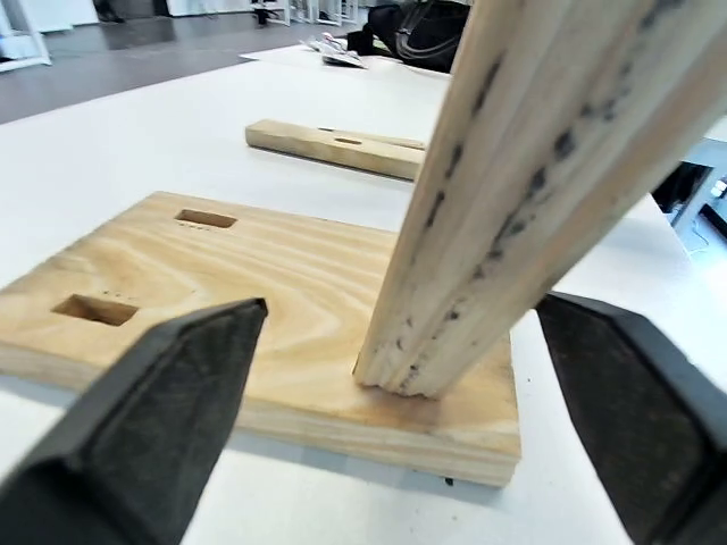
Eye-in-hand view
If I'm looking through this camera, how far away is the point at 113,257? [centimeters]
17.3cm

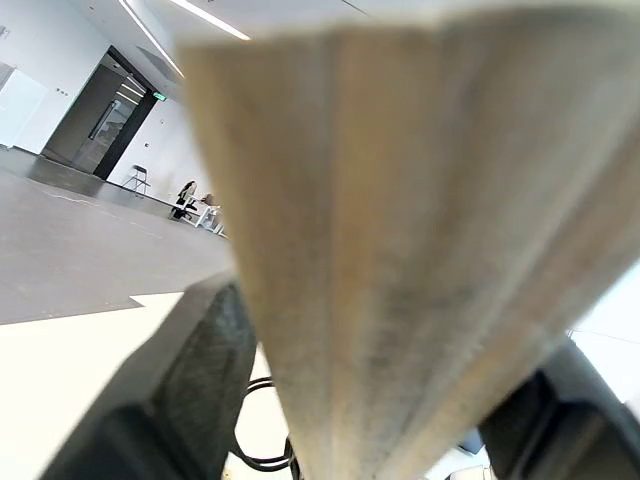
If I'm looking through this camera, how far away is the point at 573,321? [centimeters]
5.3cm

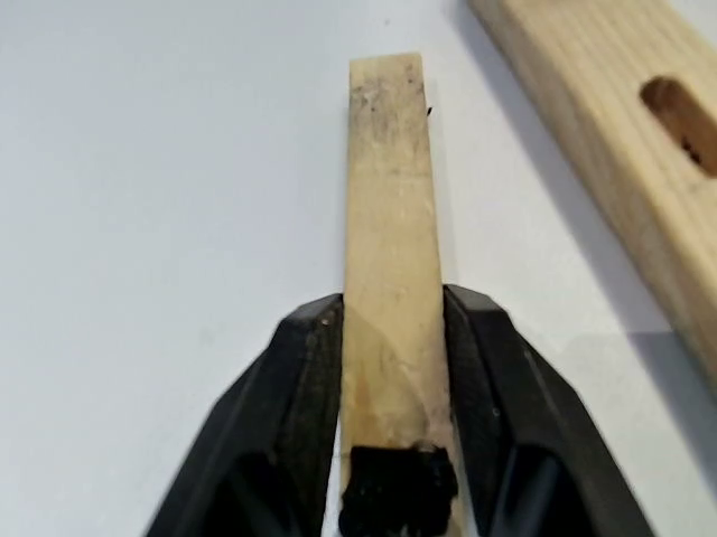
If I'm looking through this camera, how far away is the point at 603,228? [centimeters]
10.9cm

